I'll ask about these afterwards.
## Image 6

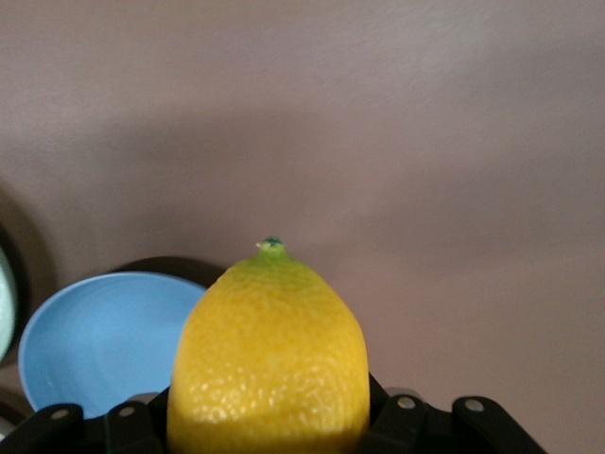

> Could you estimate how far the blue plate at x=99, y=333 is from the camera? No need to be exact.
29 cm
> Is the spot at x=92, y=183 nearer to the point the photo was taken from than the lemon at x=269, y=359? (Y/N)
N
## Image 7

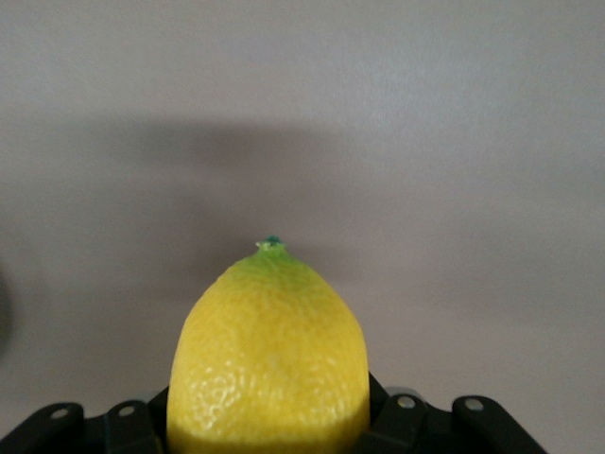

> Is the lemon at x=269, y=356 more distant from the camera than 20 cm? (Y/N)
N
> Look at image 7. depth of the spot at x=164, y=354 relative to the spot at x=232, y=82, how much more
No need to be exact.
7 cm
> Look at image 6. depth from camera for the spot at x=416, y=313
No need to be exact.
30 cm
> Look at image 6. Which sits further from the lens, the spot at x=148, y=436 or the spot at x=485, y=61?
the spot at x=485, y=61
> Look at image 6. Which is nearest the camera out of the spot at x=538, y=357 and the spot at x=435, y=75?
the spot at x=435, y=75
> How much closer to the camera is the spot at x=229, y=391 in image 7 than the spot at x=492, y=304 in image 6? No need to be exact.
21 cm
